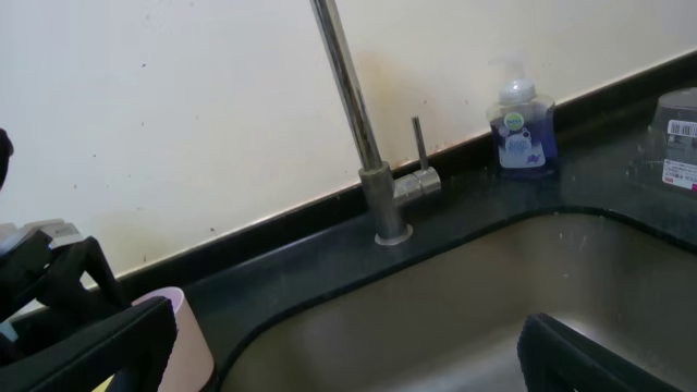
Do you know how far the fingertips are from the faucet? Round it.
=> The faucet is located 33 centimetres from the end effector's fingertips.
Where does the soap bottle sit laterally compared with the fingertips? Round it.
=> Centering the tool tip on the soap bottle calls for a sideways translation of 22 centimetres right.
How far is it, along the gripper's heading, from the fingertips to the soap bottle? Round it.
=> The soap bottle lies ahead of the gripper tips, along the gripper axis, by 39 centimetres.
